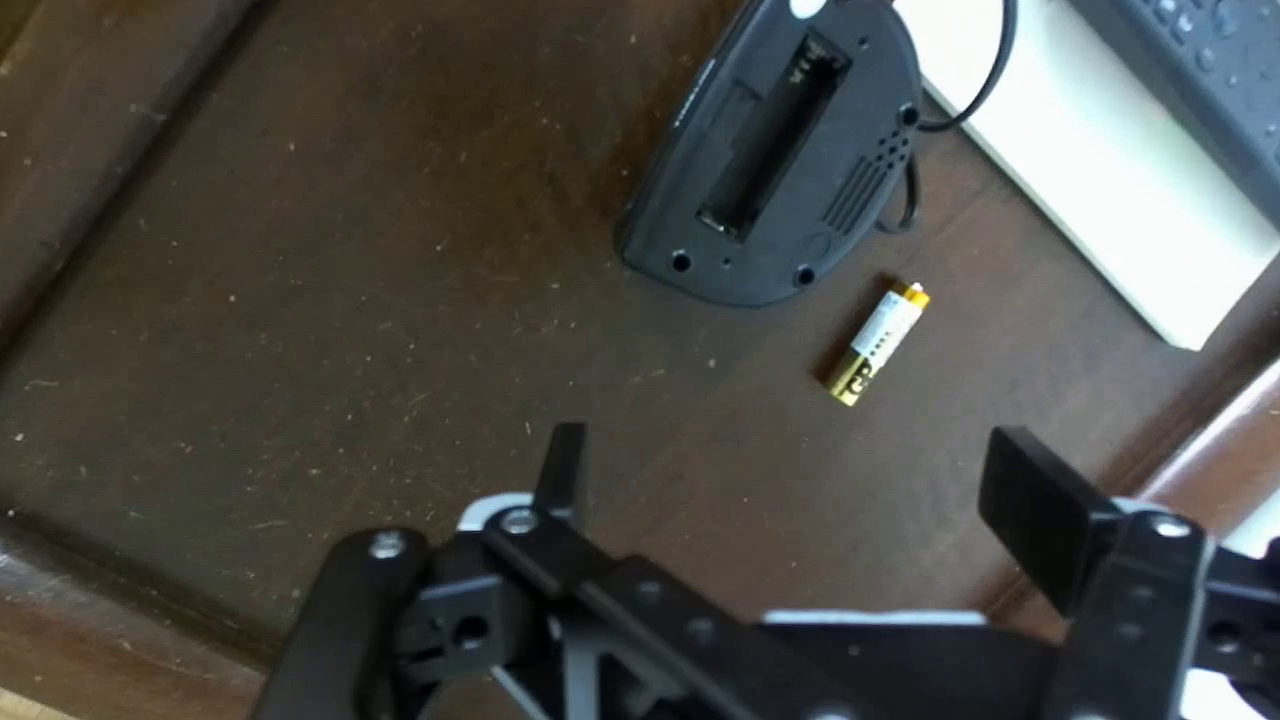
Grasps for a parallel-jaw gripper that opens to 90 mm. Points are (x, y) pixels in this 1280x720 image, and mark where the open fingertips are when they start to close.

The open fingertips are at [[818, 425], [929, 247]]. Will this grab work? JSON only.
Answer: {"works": true}

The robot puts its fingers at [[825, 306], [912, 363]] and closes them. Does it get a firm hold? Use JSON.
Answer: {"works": true}

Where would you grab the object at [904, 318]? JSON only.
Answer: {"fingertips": [[835, 316], [902, 357]]}

